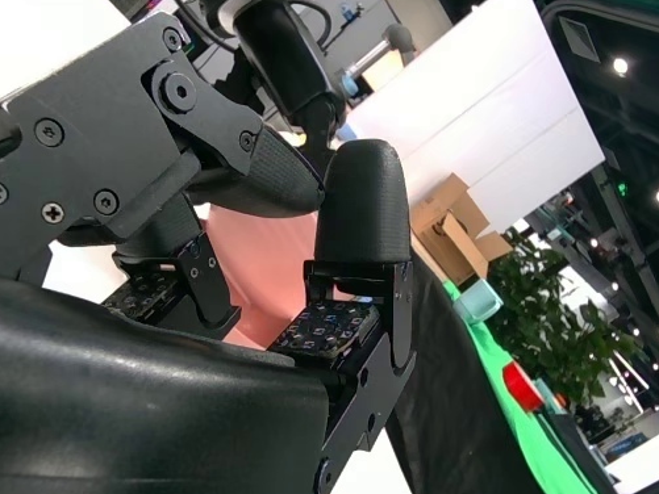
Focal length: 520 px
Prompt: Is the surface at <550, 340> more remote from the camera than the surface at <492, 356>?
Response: yep

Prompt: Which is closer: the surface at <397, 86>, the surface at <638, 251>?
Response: Of the surface at <397, 86> and the surface at <638, 251>, nearest the camera position is the surface at <397, 86>.

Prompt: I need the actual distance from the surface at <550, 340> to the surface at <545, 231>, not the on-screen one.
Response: The 3D distance between the surface at <550, 340> and the surface at <545, 231> comes to 5.2 feet.

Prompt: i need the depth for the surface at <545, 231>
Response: From the lens, the surface at <545, 231> is about 15.5 feet away.

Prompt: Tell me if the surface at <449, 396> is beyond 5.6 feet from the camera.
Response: nope

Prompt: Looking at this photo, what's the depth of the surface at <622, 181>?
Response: The surface at <622, 181> sits 14.9 feet from the camera.

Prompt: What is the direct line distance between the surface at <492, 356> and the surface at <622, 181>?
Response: The Euclidean distance from the surface at <492, 356> to the surface at <622, 181> measures 13.5 feet.

